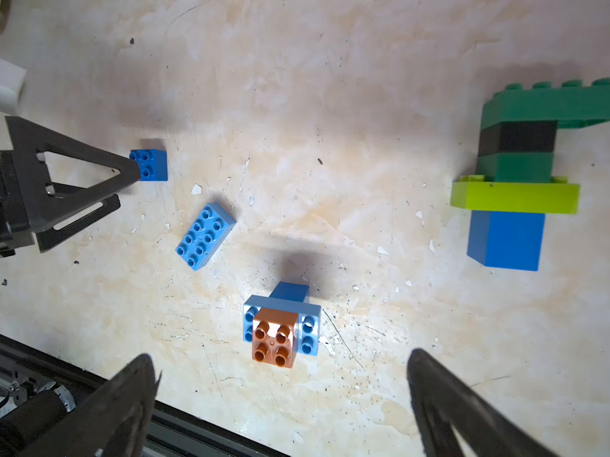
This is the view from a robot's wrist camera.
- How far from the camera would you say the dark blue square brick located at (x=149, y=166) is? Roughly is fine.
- 0.26 metres
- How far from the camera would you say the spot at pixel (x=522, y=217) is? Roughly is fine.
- 0.19 metres
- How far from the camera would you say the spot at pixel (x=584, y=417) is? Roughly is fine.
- 0.24 metres
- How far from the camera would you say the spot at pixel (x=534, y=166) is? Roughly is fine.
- 0.19 metres
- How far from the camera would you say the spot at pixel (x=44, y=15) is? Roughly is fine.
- 0.27 metres
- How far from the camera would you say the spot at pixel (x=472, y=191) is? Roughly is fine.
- 0.20 metres
